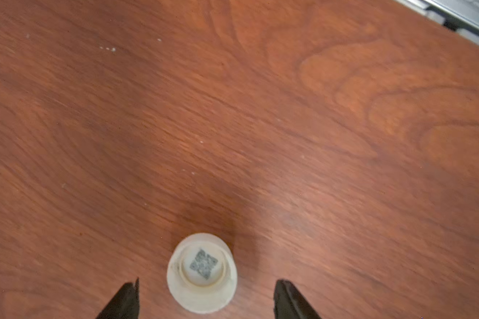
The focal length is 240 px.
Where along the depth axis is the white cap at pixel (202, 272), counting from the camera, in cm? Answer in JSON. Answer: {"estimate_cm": 10.9}
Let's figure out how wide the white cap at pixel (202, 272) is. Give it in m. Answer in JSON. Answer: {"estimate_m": 0.030}
